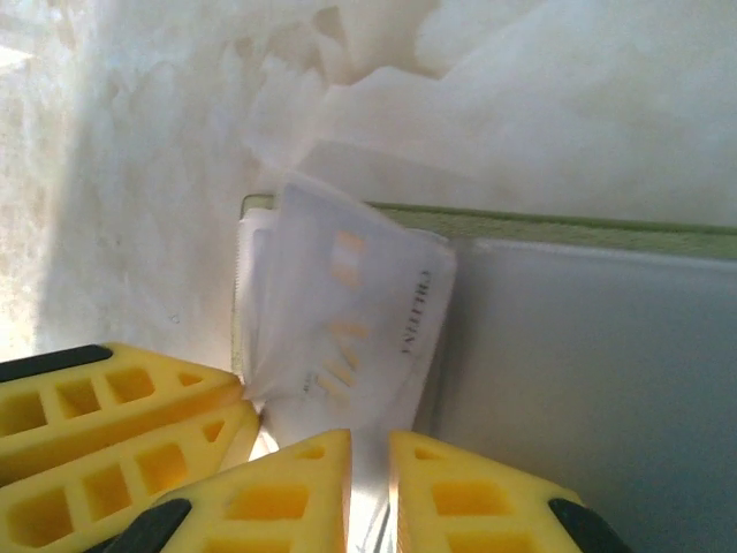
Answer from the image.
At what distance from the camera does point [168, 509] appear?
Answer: 6.1cm
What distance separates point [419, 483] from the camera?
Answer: 6.8cm
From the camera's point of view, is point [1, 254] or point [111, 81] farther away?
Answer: point [1, 254]
